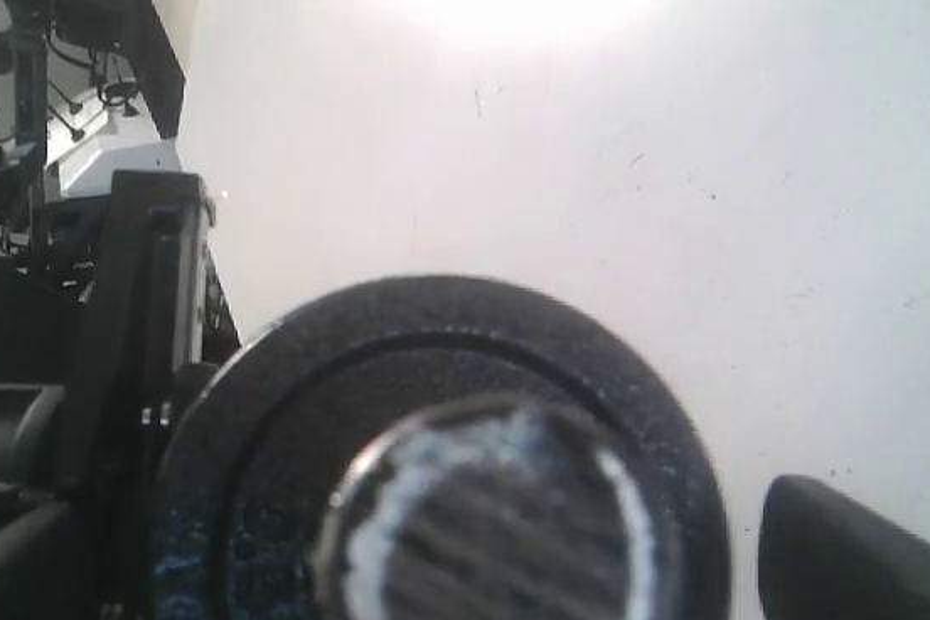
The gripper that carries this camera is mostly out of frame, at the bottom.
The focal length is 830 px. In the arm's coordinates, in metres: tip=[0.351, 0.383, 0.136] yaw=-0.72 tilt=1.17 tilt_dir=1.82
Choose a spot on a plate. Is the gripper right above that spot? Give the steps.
Plate: pixel (240, 558)
Going straight down, the gripper lands at: (913, 579)
Gap right in the picture ~ 0.014 m (as if seen from straight overhead; perspective puts the point's pixel left of the landing spot)
Gap up in the picture ~ 0.005 m
Picture right, in the arm's axes = (cos(yaw), sin(yaw)) = (cos(-0.72), sin(-0.72)) = (0.752, -0.659)
Picture up, in the arm's axes = (-sin(yaw), cos(yaw)) = (0.659, 0.752)
Move = gap right * picture right + gap up * picture up = 0.014 * (0.752, -0.659) + 0.005 * (0.659, 0.752) = (0.014, -0.005) m
Target = tip + move = (0.351, 0.383) + (0.014, -0.005) = (0.365, 0.378) m
Distance to move = sqrt(0.014**2 + (-0.005)**2) = 0.015 m
Lined up (within 0.02 m)? 0.015 < 0.02, so yes
